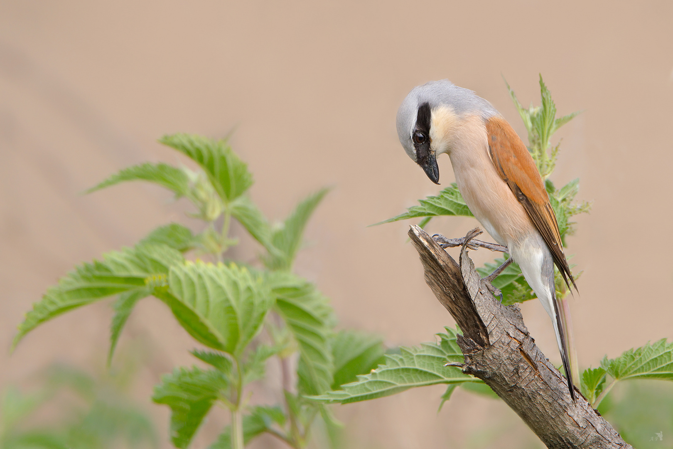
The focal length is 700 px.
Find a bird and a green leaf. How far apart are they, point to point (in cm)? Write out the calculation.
Bird: at (490, 184), depth ≈ 33.8 cm
Green leaf: at (101, 282), depth ≈ 33.7 cm
Offset in the image plane ≈ 19.3 cm
Depth offset = 33.8 - 33.7 = 0.1 cm
Distance = √(offset in the image plane² + depth offset²) = √(19.3² + 0.1²) = 19.3 cm
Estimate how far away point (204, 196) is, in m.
0.403
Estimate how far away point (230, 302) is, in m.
0.331
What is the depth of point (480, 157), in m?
0.348
